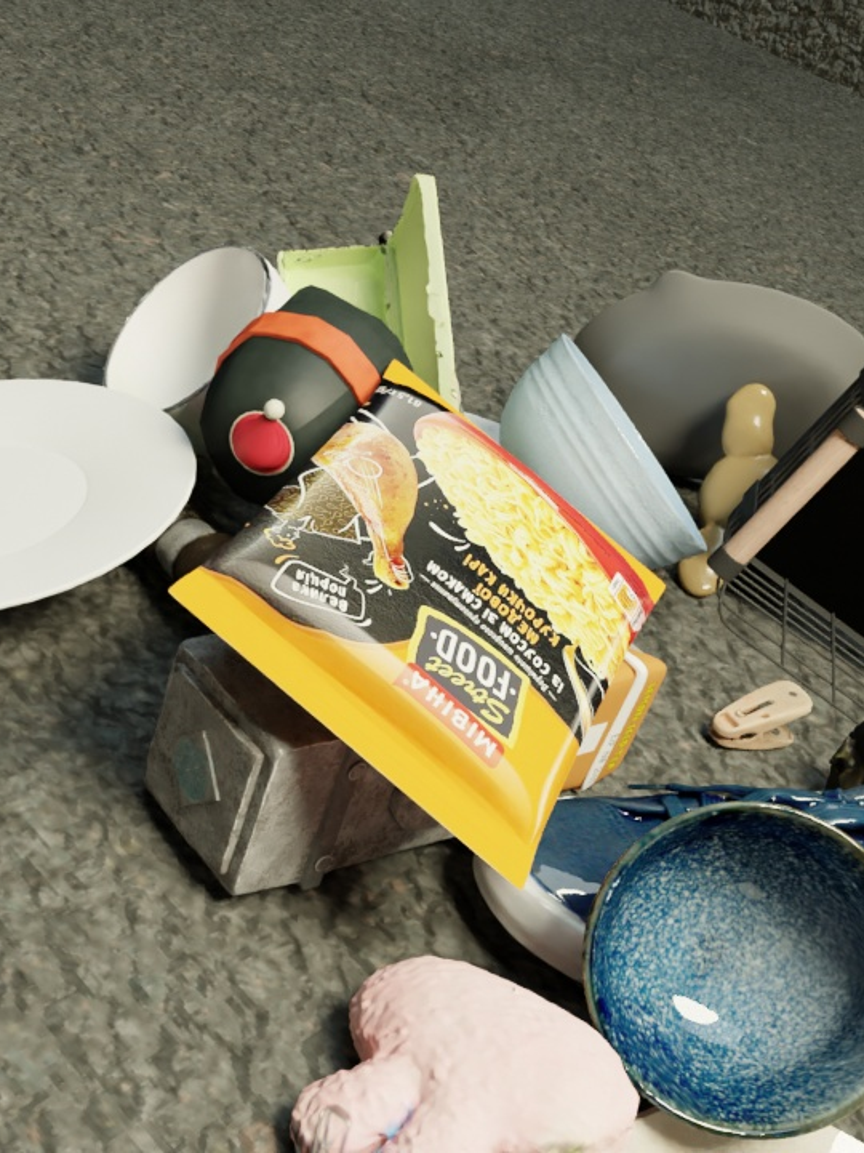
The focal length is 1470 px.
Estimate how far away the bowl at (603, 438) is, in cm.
86.5
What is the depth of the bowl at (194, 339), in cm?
79.8
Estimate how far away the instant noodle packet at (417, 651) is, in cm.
59.3
